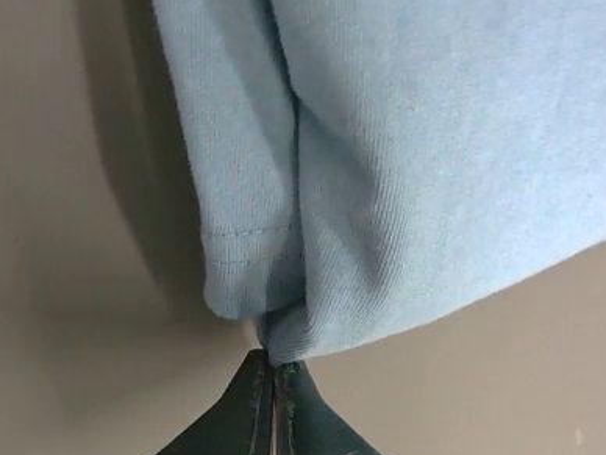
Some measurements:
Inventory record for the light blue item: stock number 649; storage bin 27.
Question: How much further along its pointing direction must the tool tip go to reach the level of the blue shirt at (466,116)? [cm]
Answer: 1.7 cm

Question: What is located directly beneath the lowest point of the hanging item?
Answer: The dark gripper is directly beneath the lowest point of the hanging item.

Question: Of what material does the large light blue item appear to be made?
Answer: Woven or knitted fabric

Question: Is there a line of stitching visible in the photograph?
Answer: Yes, there is.

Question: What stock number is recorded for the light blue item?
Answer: Stock number 649

